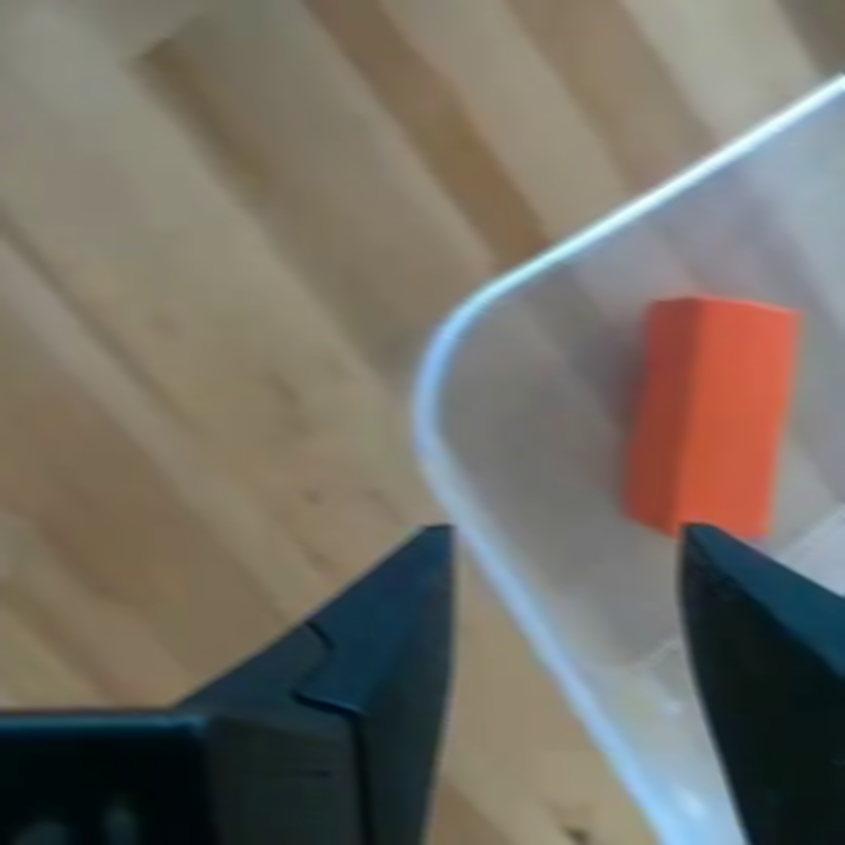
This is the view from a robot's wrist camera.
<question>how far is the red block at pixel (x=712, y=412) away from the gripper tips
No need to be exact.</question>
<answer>97mm</answer>
